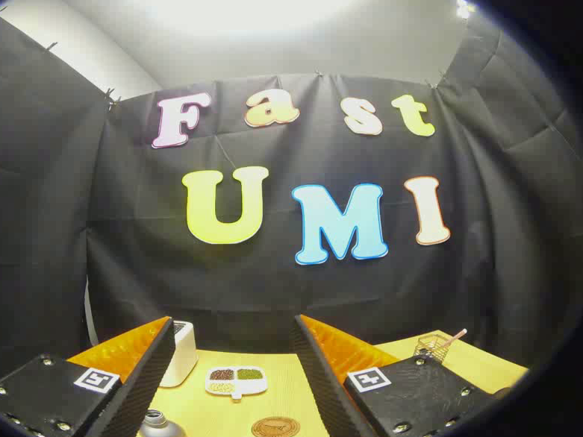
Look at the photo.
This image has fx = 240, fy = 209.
How far into the scene is the white box seen at 181,353, counting from the camera?
1. 97 cm 2. 47 cm
=> 2. 47 cm
How far away does the small divided tray seen at 236,382 sit from the point where this was shot?
1. 22 cm 2. 95 cm 3. 195 cm 4. 46 cm
=> 4. 46 cm
depth from camera for the spot at 243,400
1. 71 cm 2. 39 cm 3. 128 cm
=> 2. 39 cm
